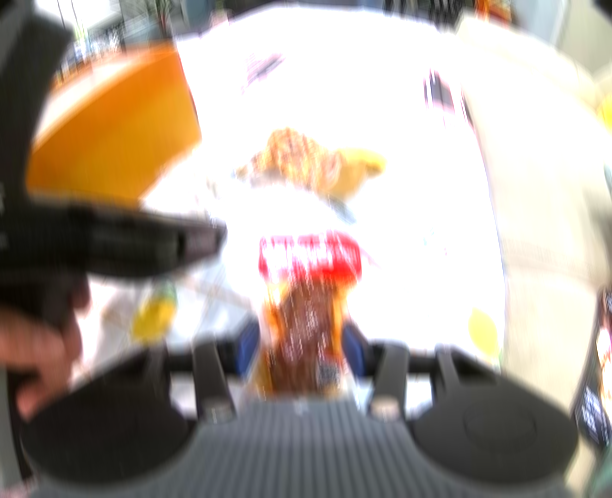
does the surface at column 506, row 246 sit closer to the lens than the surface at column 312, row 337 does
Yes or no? no
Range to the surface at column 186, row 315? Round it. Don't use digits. eighteen centimetres
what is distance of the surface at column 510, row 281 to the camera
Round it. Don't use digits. twenty centimetres
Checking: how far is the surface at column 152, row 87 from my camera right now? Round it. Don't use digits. nineteen centimetres
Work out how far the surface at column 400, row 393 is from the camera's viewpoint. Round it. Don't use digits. six centimetres
